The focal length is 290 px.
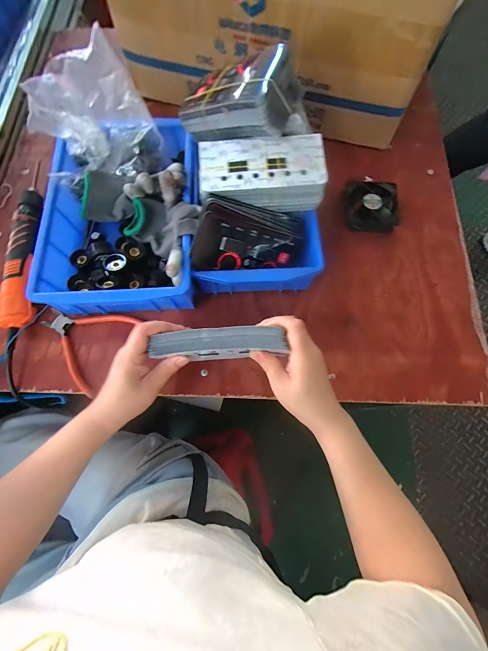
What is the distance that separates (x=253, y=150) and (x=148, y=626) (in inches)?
17.49

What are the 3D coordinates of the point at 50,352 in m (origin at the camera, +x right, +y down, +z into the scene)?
(-0.285, 0.040, 0.422)

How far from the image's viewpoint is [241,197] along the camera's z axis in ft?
1.170

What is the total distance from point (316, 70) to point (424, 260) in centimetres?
33.2

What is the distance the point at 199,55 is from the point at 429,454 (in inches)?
49.67

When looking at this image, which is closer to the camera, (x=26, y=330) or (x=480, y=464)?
(x=26, y=330)

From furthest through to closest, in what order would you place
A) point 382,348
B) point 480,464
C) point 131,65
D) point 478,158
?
point 480,464 → point 478,158 → point 131,65 → point 382,348

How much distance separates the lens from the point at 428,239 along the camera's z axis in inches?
18.18

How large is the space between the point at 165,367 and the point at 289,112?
0.342 m

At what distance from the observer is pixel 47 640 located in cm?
17.8

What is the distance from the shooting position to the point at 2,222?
47.8 centimetres

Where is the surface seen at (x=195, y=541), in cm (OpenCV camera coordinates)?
(-3.9, 17.4, 23.0)

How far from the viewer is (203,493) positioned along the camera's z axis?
1.263 feet

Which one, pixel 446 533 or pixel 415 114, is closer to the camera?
pixel 415 114

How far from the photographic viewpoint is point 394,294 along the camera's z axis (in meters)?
0.437

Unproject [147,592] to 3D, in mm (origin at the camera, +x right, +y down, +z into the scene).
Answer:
(-62, 172, 185)

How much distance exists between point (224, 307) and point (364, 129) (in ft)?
1.313

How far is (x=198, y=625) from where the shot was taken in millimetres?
163

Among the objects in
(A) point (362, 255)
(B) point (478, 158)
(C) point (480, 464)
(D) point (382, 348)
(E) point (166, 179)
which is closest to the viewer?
(E) point (166, 179)

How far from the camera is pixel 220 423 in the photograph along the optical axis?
3.448 feet

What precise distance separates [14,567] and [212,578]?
217 mm

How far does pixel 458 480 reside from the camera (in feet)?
3.186
